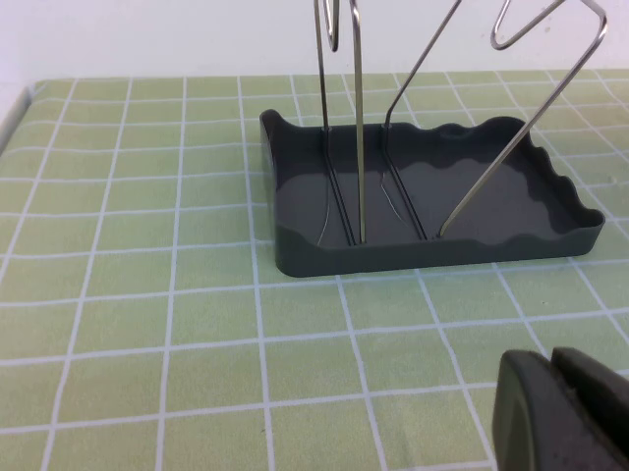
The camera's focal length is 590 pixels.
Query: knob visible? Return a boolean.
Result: false
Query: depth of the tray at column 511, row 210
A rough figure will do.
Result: Close to 44 centimetres.
